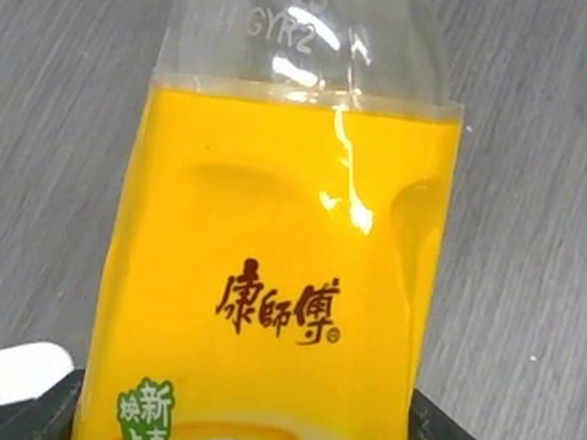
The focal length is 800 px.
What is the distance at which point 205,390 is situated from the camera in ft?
0.289

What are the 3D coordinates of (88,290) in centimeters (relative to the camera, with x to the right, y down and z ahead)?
(-7.7, 2.7, 29.7)

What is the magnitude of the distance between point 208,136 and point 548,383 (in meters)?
0.218

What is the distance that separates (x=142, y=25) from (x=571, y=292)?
0.205m

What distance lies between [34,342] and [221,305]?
0.731 ft

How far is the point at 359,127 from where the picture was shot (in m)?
0.090

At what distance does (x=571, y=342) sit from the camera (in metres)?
0.280

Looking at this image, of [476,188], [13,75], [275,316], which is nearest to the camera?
[275,316]

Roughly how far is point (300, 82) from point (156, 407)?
4.0 centimetres

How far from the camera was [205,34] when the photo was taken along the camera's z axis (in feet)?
0.312

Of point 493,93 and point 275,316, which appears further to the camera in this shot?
point 493,93

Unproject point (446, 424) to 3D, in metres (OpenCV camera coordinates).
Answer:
(0.022, 0.029, 0.113)

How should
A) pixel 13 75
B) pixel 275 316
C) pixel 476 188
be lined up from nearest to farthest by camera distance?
pixel 275 316, pixel 476 188, pixel 13 75

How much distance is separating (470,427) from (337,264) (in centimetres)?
20.0

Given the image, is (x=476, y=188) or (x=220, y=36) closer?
(x=220, y=36)

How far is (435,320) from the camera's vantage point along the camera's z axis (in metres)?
0.285

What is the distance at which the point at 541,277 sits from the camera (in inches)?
11.44

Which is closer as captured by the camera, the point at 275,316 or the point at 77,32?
the point at 275,316

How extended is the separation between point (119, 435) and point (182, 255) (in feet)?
0.075

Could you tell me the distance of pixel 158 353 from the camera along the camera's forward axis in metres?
0.090

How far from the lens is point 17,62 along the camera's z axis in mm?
344

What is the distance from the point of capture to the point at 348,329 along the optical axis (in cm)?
8.9

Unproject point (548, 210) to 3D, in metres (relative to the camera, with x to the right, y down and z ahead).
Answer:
(0.093, -0.003, 0.302)
